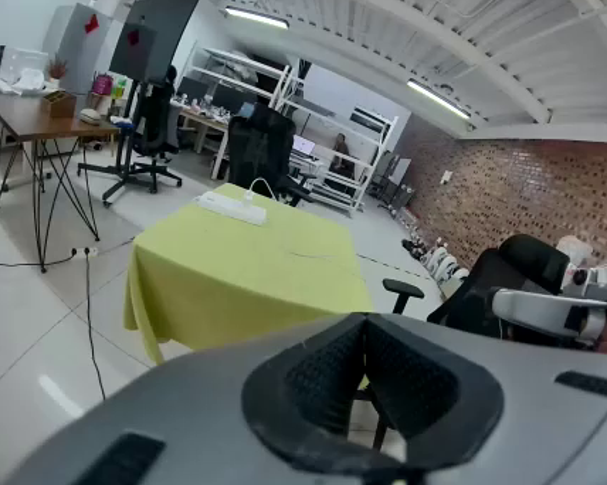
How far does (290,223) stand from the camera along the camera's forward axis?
0.835 metres

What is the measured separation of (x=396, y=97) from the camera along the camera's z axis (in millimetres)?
3153

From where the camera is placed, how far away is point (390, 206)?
5.350 m

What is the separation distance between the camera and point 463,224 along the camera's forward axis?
2.662 meters

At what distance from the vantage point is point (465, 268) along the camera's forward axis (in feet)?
7.744

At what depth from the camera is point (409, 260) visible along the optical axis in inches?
115.71

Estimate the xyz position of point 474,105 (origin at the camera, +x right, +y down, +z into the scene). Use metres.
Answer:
(2.848, -2.353, 2.437)

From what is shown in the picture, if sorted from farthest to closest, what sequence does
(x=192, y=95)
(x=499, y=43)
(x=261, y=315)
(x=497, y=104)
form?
1. (x=192, y=95)
2. (x=497, y=104)
3. (x=499, y=43)
4. (x=261, y=315)

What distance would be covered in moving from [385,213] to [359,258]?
2986 millimetres

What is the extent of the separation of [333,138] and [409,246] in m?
2.993

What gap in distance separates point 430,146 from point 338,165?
2686mm

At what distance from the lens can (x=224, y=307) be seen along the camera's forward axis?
1.628 ft

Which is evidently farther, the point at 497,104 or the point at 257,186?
the point at 497,104

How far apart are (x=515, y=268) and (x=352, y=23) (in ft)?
11.909

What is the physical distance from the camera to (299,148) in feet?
9.531

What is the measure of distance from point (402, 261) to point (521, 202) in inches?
69.65

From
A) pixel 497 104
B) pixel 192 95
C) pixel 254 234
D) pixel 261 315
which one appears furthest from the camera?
pixel 192 95

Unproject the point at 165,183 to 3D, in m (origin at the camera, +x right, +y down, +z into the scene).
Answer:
(-1.559, -0.594, 2.247)

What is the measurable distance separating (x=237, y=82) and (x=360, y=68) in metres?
2.238

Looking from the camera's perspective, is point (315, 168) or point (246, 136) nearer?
point (246, 136)

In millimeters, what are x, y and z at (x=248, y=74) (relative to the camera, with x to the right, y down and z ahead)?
(-1486, -3795, 4187)

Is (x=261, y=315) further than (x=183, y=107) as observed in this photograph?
No

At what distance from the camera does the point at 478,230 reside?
2.300 metres
